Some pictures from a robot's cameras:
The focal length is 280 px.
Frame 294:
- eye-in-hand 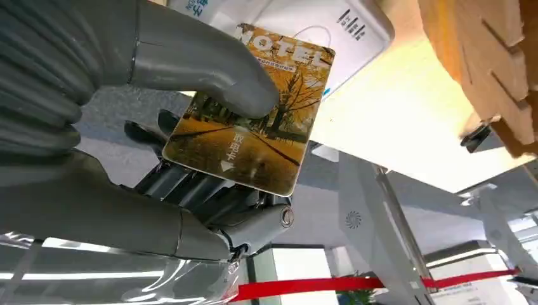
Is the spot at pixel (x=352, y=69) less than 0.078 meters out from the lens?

no

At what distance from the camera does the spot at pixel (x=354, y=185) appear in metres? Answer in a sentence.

The range from the camera to the spot at pixel (x=354, y=185) is 1.45 meters.

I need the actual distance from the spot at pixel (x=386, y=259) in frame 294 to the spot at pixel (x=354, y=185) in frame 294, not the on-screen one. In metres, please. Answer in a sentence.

The distance from the spot at pixel (x=386, y=259) in frame 294 to the spot at pixel (x=354, y=185) in frame 294 is 0.38 meters.

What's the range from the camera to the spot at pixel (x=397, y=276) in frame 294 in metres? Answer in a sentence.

The distance from the camera to the spot at pixel (x=397, y=276) in frame 294 is 1.19 meters.

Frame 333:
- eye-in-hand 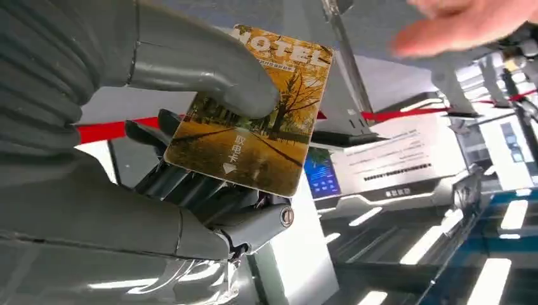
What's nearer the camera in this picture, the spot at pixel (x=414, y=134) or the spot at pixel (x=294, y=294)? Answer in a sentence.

Between the spot at pixel (x=414, y=134) and the spot at pixel (x=294, y=294), the one more in the foreground is the spot at pixel (x=294, y=294).

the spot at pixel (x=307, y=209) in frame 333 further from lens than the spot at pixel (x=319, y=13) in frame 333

yes

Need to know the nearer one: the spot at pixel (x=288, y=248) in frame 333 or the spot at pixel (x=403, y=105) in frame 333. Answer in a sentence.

Looking at the spot at pixel (x=288, y=248) in frame 333 and the spot at pixel (x=403, y=105) in frame 333, the camera sits closer to the spot at pixel (x=288, y=248) in frame 333.

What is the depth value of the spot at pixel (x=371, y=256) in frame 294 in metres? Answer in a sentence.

The camera depth at the spot at pixel (x=371, y=256) in frame 294 is 1.29 meters.

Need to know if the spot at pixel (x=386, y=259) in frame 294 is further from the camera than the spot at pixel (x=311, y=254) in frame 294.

no

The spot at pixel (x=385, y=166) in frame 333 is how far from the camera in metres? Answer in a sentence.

The spot at pixel (x=385, y=166) in frame 333 has a depth from the camera of 7.54 meters.

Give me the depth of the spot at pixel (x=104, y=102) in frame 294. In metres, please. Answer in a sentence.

The depth of the spot at pixel (x=104, y=102) in frame 294 is 1.08 meters.

